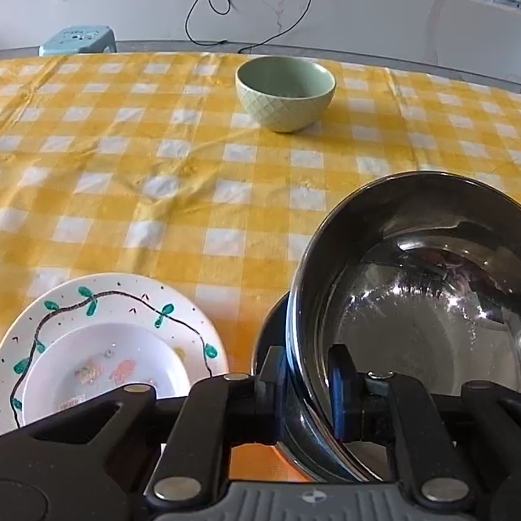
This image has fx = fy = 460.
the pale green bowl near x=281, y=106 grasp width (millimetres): 84
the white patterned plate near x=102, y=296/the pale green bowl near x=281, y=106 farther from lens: pale green bowl
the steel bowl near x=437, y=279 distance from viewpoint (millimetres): 183
